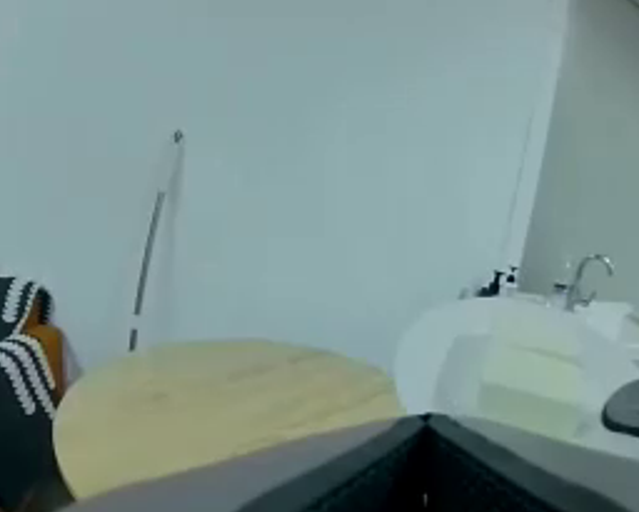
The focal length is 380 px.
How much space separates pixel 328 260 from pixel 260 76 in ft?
1.930

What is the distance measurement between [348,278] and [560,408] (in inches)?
41.31

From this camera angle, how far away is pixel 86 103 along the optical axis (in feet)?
3.286

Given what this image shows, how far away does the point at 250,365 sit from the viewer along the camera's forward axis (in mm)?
742

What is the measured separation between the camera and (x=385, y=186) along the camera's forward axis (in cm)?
117.3

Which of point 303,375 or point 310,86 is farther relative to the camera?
point 310,86

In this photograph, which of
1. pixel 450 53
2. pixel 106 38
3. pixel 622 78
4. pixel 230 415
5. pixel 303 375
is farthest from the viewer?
pixel 622 78

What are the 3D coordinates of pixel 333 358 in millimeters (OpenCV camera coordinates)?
(25, 225, 826)

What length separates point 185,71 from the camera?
40.42 inches

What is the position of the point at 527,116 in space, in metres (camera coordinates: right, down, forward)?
(0.759, -0.533, 1.204)

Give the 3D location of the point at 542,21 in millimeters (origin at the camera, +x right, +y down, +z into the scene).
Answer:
(826, -937, 1140)

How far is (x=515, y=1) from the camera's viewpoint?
3.639 ft

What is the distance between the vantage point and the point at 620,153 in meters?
1.463

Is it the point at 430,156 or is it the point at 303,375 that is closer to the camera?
the point at 303,375

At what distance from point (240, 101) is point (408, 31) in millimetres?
576

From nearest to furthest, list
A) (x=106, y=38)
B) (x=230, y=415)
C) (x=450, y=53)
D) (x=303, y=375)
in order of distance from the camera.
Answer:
1. (x=230, y=415)
2. (x=303, y=375)
3. (x=106, y=38)
4. (x=450, y=53)

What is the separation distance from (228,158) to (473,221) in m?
0.830

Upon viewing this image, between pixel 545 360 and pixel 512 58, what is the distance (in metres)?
1.376

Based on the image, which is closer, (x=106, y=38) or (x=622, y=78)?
(x=106, y=38)

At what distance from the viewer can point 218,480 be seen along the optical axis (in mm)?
80

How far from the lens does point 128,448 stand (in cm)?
44.3

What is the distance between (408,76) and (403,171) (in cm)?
31.3

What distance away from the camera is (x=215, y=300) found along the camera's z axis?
3.808ft
